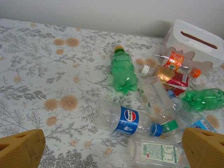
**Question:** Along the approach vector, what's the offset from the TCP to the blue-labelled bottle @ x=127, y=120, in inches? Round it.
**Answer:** About 6 in.

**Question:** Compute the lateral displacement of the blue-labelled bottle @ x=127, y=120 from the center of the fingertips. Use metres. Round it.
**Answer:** Right: 0.03 m.

